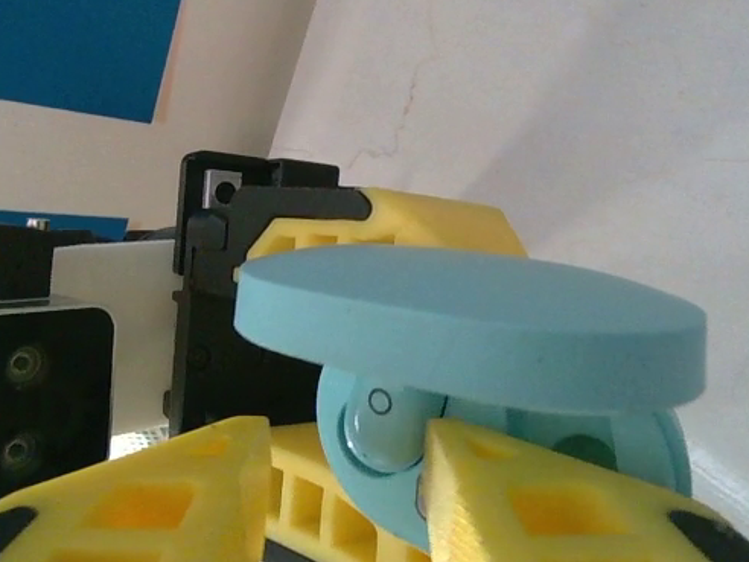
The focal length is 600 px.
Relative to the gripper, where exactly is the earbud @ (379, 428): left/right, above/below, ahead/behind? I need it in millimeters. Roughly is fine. Right 5 millimetres, up 3 millimetres and forward 0 millimetres.
